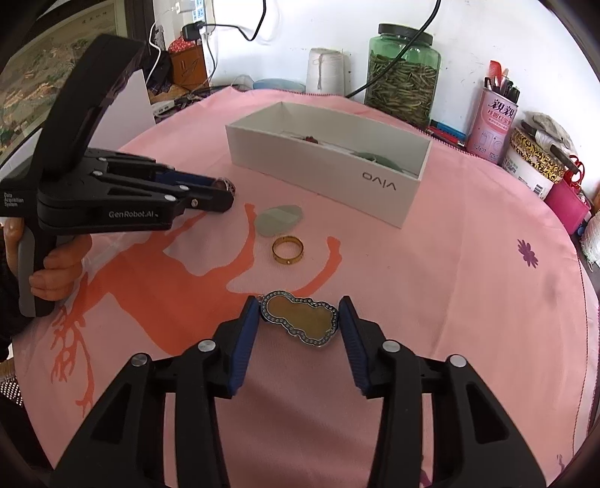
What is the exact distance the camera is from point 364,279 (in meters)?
0.142

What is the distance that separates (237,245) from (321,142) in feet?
0.567

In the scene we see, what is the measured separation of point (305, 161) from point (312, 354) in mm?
142

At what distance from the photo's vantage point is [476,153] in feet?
0.830

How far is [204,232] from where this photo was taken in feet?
0.562

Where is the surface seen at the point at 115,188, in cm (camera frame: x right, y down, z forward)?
(-9.7, -3.1, 9.1)

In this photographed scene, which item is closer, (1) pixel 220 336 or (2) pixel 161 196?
(1) pixel 220 336

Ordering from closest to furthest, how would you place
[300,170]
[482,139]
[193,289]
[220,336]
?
[220,336] → [193,289] → [300,170] → [482,139]

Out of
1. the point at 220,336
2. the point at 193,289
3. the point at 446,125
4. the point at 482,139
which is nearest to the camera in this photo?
the point at 220,336

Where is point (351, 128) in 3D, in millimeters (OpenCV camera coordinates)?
(59, -128, 225)

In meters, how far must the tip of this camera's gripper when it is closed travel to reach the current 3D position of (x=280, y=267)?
0.033

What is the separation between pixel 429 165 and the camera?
23.0cm

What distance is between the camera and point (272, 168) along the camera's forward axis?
20.6 cm

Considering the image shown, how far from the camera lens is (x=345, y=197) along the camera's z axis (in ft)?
0.594

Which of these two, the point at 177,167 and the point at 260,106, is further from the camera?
the point at 260,106

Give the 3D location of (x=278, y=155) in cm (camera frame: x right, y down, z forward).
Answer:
(-1.7, -7.9, 19.0)

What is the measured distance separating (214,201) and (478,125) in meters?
0.366

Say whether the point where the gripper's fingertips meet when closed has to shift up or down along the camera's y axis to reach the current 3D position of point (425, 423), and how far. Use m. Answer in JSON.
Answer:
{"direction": "down", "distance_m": 0.058}

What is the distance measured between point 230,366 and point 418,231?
16.3cm

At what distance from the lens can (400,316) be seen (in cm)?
12.4

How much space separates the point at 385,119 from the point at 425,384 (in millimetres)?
307

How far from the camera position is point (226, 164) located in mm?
235

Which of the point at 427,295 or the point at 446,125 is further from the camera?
the point at 446,125

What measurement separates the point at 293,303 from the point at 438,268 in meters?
0.106

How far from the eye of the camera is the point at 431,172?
0.222m

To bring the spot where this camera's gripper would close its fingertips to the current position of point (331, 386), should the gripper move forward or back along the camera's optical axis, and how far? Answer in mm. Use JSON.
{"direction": "back", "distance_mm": 28}

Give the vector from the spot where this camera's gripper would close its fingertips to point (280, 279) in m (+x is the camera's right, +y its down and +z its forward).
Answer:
(-0.012, -0.016, 0.015)
